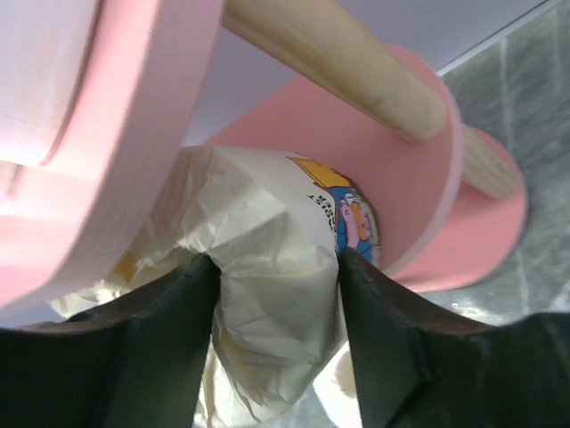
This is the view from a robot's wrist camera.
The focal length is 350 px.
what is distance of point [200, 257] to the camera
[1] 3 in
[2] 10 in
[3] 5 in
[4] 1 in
3
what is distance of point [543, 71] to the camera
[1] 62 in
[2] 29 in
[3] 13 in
3
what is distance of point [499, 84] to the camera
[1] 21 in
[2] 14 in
2
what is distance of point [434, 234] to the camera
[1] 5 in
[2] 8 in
2
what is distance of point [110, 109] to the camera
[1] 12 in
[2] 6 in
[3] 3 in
3
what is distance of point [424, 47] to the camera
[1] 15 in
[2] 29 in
1
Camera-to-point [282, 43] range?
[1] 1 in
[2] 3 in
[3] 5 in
3
